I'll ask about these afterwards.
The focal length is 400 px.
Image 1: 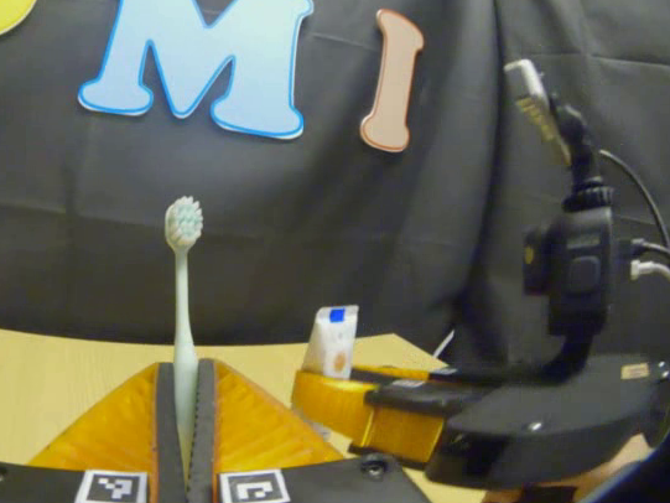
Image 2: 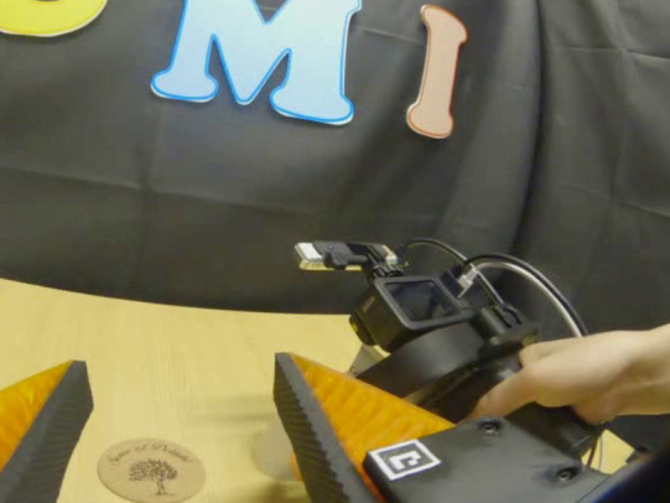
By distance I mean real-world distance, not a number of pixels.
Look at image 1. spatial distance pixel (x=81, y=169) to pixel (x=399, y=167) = 67 centimeters.
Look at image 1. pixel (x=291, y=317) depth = 82 centimeters.
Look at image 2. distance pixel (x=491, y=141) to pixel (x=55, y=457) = 112 centimeters.
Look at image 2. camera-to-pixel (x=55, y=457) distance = 8 centimeters.
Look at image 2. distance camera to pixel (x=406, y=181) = 89 centimeters.
